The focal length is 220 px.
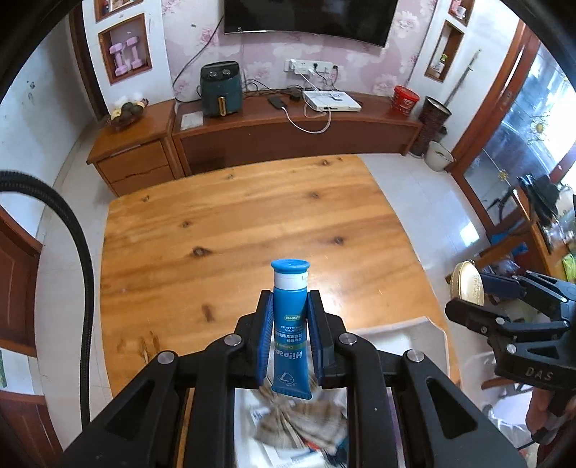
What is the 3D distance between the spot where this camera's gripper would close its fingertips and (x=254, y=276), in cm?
22.7

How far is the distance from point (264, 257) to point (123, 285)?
0.261 m

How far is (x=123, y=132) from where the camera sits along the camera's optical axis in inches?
30.21

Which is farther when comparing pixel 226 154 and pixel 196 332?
pixel 226 154

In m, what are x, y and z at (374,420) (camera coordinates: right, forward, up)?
(0.022, 0.039, -0.046)

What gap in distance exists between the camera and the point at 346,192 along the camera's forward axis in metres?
0.452

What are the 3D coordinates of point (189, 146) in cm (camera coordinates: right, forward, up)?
(-49.7, 98.8, 47.4)

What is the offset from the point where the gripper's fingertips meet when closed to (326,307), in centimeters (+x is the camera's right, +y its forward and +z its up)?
(6.3, 20.3, -7.3)

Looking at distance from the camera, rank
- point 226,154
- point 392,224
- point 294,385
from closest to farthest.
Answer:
point 294,385, point 392,224, point 226,154

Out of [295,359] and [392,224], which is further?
[392,224]

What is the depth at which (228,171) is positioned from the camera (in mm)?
454

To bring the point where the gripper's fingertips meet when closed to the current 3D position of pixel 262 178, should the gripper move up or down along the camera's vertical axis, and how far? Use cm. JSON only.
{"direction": "up", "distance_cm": 16.3}

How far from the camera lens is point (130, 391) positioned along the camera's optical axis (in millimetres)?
42

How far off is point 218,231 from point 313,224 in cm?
17.3

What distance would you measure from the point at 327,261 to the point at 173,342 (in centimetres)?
28.7

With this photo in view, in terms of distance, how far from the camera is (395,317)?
1.087 feet

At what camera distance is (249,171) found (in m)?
0.461

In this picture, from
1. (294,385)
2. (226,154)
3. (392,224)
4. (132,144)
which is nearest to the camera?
(294,385)

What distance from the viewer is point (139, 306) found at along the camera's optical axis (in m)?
0.295

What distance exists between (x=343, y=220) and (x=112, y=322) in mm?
467

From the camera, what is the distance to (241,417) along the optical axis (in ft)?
0.759

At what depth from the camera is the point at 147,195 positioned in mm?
397

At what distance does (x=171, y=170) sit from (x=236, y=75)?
1.912 feet

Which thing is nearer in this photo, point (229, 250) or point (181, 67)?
point (229, 250)

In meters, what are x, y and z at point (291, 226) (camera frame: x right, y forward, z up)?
(0.009, 0.399, 0.022)

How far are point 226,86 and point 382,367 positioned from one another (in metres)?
1.159

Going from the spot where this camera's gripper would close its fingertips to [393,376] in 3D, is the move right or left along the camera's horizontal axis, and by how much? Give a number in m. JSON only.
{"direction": "right", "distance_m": 0.037}
